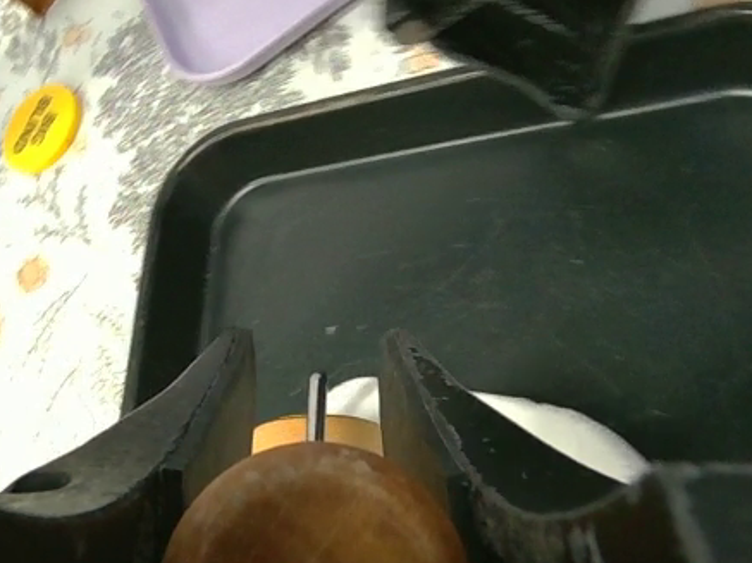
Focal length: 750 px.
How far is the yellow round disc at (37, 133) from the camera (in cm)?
39.5
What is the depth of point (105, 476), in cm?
7.7
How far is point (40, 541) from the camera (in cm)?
4.4
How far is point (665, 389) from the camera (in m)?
0.21
